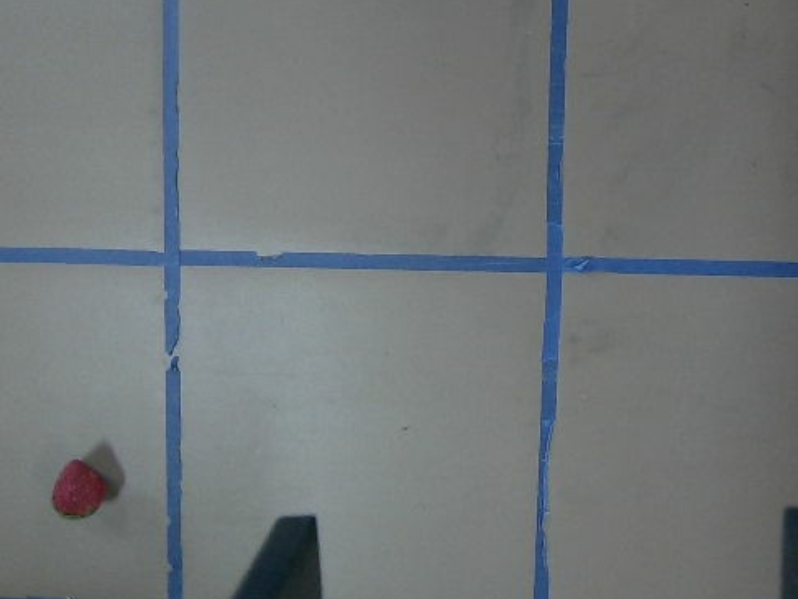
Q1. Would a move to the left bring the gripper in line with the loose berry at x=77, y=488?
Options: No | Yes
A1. Yes

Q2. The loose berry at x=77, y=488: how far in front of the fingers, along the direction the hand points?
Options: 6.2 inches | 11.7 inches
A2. 11.7 inches

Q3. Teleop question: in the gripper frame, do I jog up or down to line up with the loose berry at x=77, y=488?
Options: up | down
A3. down

